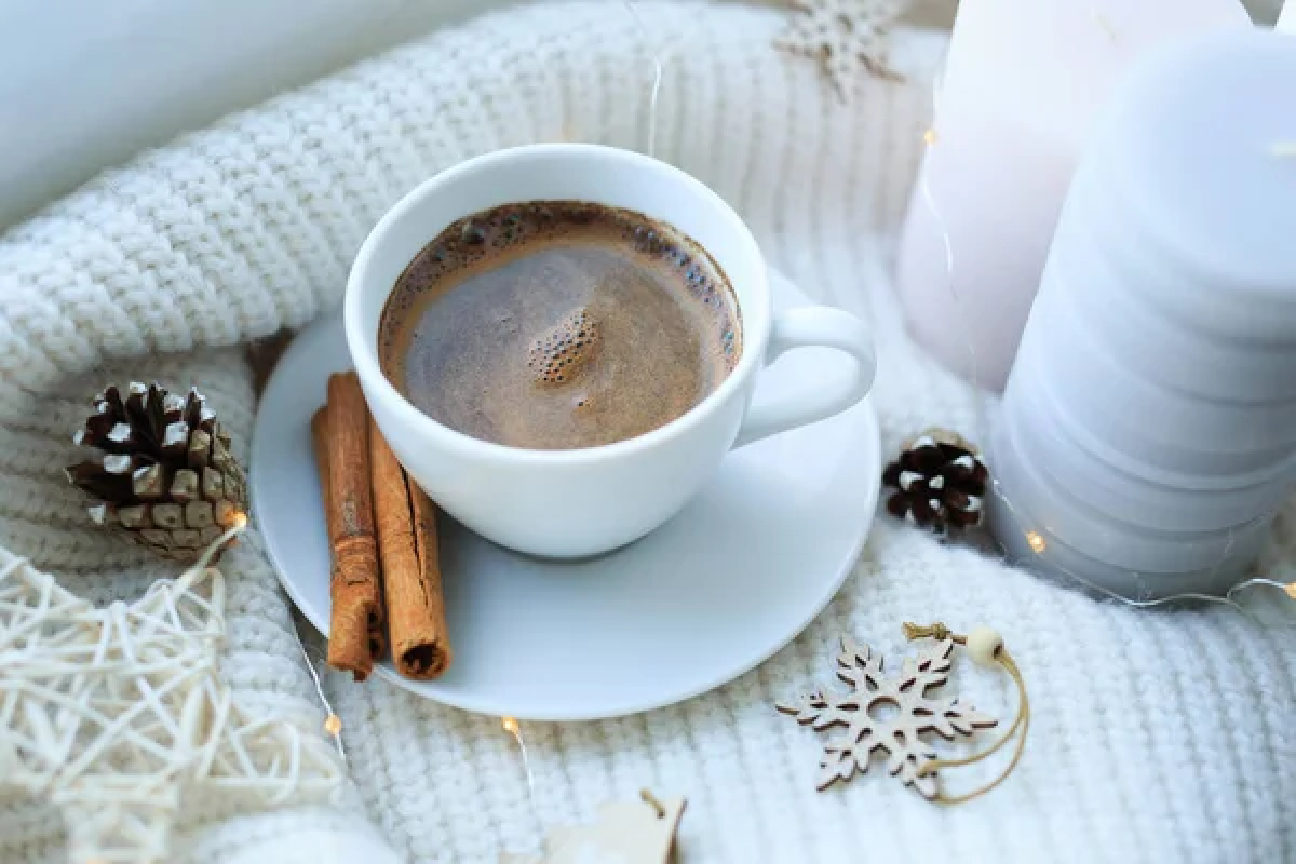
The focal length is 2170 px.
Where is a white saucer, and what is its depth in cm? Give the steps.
Pixel: (618, 595)
Edge pixels: (268, 551), (852, 564)
Span in pixels = √((852 - 268)² + (564 - 551)²) = 584 px
Actual span ≈ 13.8 cm
Distance = focal length × actual span / span in pixels = 2170 × 13.8 / 584 = 51.3 cm
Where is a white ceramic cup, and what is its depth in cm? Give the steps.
Pixel: (629, 465)
Edge pixels: (348, 335), (867, 387)
Span in pixels = √((867 - 348)² + (387 - 335)²) = 522 px
Actual span ≈ 11.8 cm
Distance = focal length × actual span / span in pixels = 2170 × 11.8 / 522 = 49.1 cm
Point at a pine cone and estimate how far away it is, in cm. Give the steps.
Pixel: (160, 469)
Edge pixels: (96, 398), (217, 536)
Span in pixels = √((217 - 96)² + (536 - 398)²) = 184 px
Actual span ≈ 4.1 cm
Distance = focal length × actual span / span in pixels = 2170 × 4.1 / 184 = 48.4 cm
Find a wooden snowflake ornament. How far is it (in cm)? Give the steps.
Pixel: (886, 716)
Edge pixels: (778, 709), (992, 718)
Span in pixels = √((992 - 778)² + (718 - 709)²) = 214 px
Actual span ≈ 4.9 cm
Distance = focal length × actual span / span in pixels = 2170 × 4.9 / 214 = 49.7 cm
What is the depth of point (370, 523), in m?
0.508
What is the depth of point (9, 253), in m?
0.491
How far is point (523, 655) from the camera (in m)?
0.498
